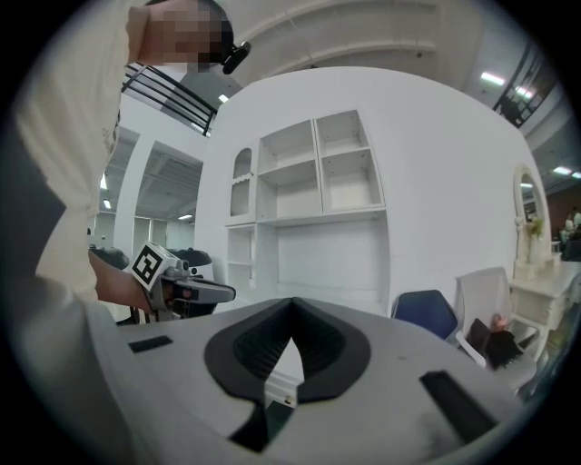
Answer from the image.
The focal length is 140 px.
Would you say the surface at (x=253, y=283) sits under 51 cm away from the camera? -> Nope.
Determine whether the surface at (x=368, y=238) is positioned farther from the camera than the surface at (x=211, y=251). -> Nope.
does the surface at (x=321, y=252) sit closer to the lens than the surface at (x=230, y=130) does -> Yep.
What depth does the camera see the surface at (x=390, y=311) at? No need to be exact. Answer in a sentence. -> I'd say 47 cm.
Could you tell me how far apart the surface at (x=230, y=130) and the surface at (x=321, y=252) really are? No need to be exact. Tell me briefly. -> Roughly 193 cm in a straight line.
